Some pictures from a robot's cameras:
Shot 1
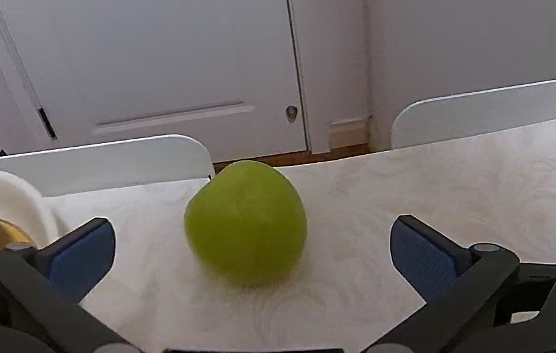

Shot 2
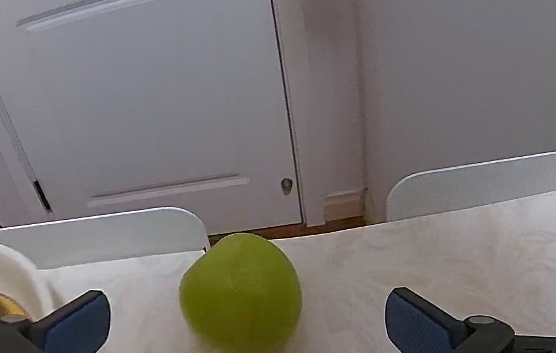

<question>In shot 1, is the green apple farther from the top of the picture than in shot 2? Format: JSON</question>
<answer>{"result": "no"}</answer>
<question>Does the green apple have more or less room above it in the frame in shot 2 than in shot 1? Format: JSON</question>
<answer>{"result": "more"}</answer>
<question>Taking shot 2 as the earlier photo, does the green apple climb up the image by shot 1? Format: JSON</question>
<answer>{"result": "yes"}</answer>
